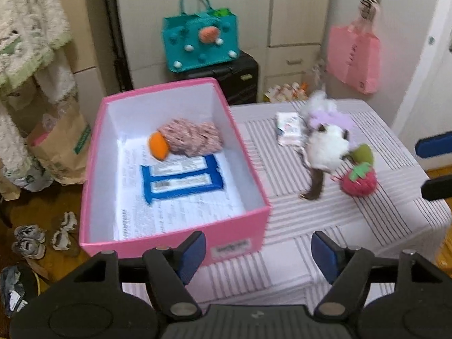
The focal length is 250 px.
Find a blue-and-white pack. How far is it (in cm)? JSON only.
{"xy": [186, 176], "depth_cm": 38.8}
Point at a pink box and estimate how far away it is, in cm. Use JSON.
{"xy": [128, 117], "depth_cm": 41.4}
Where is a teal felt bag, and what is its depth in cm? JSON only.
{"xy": [203, 39], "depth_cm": 82.8}
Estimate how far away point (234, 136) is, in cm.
34.8
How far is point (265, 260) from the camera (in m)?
0.328
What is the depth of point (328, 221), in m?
0.373
